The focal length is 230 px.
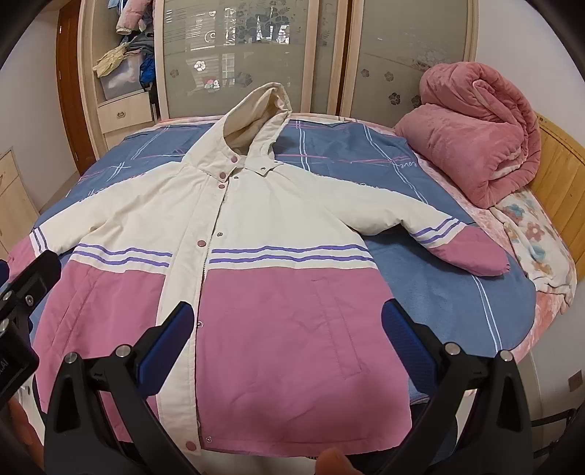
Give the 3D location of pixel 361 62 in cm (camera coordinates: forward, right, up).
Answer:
(86.0, 37.7, 91.6)

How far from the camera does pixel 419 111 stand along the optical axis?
762mm

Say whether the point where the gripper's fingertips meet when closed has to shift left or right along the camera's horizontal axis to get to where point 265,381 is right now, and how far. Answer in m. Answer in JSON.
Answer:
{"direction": "left", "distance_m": 0.028}

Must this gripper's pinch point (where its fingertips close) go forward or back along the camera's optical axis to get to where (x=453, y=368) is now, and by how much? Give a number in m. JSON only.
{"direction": "back", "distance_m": 0.077}

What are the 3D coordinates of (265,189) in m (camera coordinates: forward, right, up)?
(0.469, -0.050, 0.104)

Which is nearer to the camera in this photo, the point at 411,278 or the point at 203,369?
the point at 203,369

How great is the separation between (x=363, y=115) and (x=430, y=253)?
1.043 metres

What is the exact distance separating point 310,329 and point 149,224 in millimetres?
340

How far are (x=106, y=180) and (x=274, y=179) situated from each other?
1.726 ft

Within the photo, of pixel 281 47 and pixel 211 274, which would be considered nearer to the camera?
pixel 211 274

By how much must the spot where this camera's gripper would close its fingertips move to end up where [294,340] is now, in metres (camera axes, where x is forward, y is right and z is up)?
(0.118, 0.005, -0.084)

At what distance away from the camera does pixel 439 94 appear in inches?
24.89

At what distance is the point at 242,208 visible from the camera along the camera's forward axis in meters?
0.422

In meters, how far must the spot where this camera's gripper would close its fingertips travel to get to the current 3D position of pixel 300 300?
0.160

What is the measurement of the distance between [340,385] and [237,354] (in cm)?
12.5

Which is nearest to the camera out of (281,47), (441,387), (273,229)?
(441,387)

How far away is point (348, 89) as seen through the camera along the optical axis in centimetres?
97.8

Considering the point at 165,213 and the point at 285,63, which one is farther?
the point at 285,63

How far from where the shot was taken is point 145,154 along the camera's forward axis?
0.628 meters

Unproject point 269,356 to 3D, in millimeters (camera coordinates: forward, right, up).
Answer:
(234, -22, -136)

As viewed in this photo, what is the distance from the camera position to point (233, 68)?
861mm

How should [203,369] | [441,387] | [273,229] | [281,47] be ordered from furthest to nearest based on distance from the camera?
1. [281,47]
2. [273,229]
3. [203,369]
4. [441,387]

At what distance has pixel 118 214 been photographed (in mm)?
350

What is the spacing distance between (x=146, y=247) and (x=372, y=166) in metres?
0.644

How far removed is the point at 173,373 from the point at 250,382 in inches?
3.71

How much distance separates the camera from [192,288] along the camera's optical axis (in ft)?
0.937

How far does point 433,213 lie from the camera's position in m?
0.422
